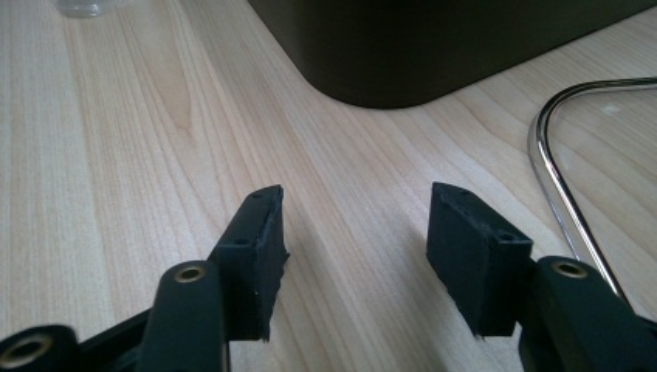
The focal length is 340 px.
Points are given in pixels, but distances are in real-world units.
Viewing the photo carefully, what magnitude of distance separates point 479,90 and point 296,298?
115mm

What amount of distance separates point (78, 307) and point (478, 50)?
0.16 meters

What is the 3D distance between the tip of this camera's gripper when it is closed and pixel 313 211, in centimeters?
1.5

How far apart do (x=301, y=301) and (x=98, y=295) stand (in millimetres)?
63

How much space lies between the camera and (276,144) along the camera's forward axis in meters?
0.13

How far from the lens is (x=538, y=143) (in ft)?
0.42

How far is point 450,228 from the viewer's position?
0.08 meters

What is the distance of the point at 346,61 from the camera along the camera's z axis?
125 millimetres

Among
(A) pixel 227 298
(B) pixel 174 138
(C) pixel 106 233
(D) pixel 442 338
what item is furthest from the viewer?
(B) pixel 174 138

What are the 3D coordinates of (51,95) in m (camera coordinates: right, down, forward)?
(-0.125, -0.041, 0.152)

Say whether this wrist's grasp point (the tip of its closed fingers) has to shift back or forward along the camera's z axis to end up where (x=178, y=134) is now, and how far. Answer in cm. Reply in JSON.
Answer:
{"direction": "forward", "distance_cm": 2.5}

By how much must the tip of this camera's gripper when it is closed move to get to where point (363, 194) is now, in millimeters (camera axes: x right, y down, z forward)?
(4, -3, 7)

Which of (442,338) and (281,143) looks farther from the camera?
(281,143)

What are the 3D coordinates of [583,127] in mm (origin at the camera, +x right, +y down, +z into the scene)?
(101, -23, 132)

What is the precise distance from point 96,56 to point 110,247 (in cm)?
10.9

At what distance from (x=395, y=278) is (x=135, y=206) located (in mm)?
93

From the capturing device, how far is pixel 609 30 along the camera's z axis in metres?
0.17

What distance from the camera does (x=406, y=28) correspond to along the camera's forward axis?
0.11m

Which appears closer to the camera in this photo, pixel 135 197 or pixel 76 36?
pixel 135 197

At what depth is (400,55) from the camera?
0.385 ft

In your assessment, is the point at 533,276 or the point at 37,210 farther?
the point at 37,210

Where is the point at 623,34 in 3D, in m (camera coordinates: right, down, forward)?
(0.144, -0.073, 0.163)

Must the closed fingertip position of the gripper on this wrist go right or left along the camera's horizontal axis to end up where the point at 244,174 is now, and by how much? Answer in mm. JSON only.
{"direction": "left", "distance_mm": 40}

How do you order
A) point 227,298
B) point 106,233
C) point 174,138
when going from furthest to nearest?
1. point 174,138
2. point 106,233
3. point 227,298

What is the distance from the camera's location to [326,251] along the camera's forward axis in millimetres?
108

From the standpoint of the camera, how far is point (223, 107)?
0.473 feet

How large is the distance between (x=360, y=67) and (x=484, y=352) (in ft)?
0.33
